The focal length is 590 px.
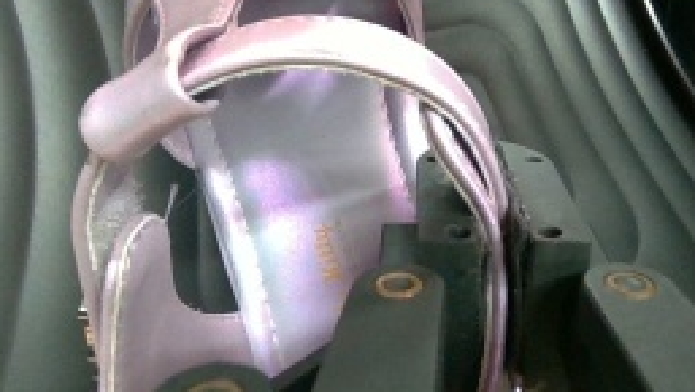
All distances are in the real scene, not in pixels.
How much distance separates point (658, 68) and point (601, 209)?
7.8cm

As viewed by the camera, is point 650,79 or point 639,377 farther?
point 650,79

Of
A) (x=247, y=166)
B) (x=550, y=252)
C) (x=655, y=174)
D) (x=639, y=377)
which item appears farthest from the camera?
(x=655, y=174)

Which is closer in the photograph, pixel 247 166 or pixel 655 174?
pixel 247 166

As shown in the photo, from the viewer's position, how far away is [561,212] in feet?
0.276

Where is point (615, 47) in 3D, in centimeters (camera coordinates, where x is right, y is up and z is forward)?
(11.1, 6.2, 23.0)

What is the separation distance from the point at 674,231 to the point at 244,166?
0.494 feet

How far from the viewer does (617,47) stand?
230mm

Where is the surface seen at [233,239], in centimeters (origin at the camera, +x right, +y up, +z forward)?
(-2.3, -0.9, 12.9)

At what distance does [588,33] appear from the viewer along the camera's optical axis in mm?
231

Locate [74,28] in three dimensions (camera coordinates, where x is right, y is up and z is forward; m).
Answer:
(-0.079, 0.049, 0.178)

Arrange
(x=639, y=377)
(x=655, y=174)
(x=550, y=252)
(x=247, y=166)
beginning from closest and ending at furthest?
(x=639, y=377)
(x=550, y=252)
(x=247, y=166)
(x=655, y=174)

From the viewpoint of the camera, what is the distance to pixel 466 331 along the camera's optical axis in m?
0.084

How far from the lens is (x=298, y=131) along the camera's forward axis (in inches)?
5.23

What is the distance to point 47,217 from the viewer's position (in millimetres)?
152

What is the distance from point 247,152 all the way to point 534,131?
118 millimetres

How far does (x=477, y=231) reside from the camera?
0.279 ft

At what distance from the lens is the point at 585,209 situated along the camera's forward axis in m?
0.191

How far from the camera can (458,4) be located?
22.8 centimetres

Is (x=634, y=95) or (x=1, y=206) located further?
(x=634, y=95)
